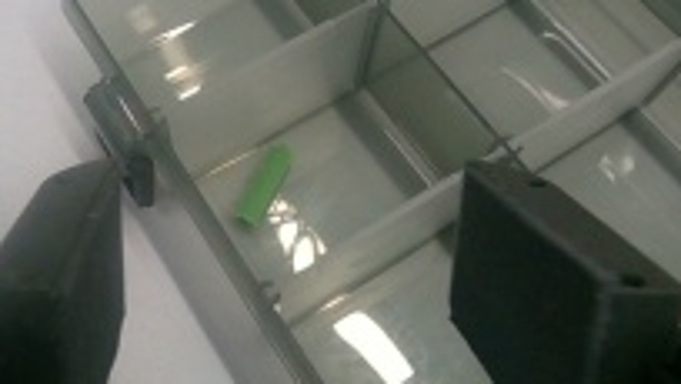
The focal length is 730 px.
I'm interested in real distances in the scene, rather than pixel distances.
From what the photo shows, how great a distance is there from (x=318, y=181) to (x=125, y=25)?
0.260ft

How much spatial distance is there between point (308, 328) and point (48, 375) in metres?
0.12

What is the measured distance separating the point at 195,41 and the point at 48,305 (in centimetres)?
16.3

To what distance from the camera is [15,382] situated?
6.6cm

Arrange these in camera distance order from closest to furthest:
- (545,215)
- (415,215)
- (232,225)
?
1. (545,215)
2. (415,215)
3. (232,225)

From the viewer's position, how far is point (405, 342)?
0.615 feet

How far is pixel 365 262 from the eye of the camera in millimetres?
178

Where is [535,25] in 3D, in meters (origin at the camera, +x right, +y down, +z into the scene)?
(0.058, -0.051, 0.231)

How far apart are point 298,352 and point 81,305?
2.95 inches

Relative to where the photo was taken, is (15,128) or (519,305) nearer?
(519,305)

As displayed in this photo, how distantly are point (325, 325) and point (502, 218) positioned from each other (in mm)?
102

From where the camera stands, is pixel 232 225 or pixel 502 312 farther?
pixel 232 225

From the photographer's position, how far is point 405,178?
20.6 centimetres

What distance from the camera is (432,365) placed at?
0.19 m

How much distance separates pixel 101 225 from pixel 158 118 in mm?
80

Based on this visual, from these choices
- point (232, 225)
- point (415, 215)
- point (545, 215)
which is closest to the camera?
point (545, 215)

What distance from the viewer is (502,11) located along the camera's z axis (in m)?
0.23

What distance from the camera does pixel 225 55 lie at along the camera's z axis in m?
0.22

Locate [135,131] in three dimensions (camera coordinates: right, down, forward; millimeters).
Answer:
(-49, -14, 167)

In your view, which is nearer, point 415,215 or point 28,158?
point 415,215

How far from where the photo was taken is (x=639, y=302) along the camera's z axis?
0.07m

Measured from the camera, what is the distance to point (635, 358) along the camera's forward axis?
76mm

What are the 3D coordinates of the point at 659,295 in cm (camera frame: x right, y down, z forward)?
(3.0, 1.0, 7.5)
